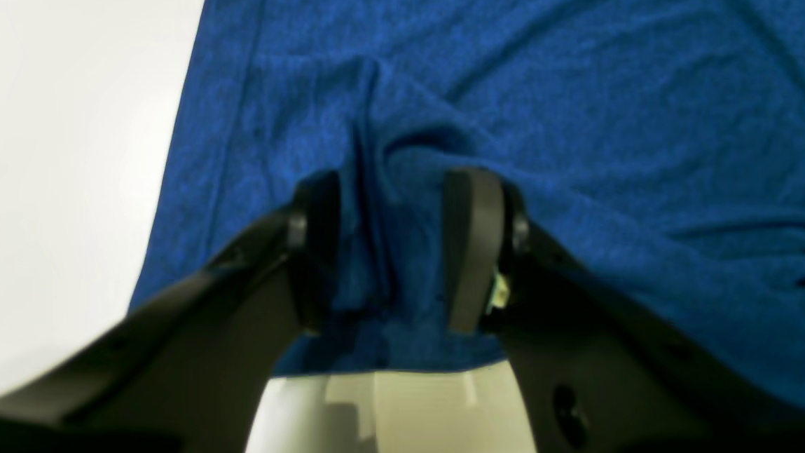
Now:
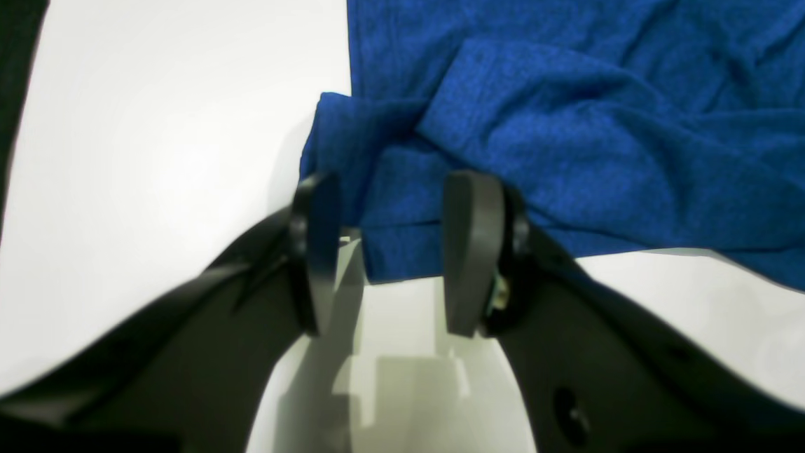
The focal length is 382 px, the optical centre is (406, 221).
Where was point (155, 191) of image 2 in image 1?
[28, 141]
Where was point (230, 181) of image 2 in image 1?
[118, 136]
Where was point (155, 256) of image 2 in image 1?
[17, 214]
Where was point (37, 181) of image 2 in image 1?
out of view
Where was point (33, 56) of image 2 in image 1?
out of view
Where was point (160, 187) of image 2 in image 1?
[34, 137]
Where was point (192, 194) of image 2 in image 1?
[71, 148]
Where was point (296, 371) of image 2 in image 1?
hidden
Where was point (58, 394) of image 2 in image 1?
on the gripper
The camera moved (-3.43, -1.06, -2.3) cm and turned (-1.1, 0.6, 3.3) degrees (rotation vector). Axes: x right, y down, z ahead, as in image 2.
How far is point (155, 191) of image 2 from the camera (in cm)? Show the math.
In image 1: (28, 141)
Lens distortion: small
Corrected for the turn = (28, 141) rotated by (1.1, -0.6, -3.3) degrees = (14, 155)
Shift in x = 14 - 155 = -141 px
Pixels from centre = 14 - 406 = -392 px
Depth = (focal length * move right - pixels from centre * move ahead) / shift = (382 * (-3.43) - (-392) * (-2.3)) / (-141) = (-1310.26 - 901.6) / (-141) = -2211.86 / (-141) = 15.7 cm
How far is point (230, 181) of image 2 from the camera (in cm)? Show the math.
In image 1: (118, 136)
Lens distortion: small
Corrected for the turn = (118, 136) rotated by (1.1, -0.6, -3.3) degrees = (106, 145)
Shift in x = 106 - 230 = -124 px
Pixels from centre = 106 - 406 = -300 px
Depth = (focal length * move right - pixels from centre * move ahead) / shift = (382 * (-3.43) - (-300) * (-2.3)) / (-124) = (-1310.26 - 690) / (-124) = -2000.26 / (-124) = 16.1 cm
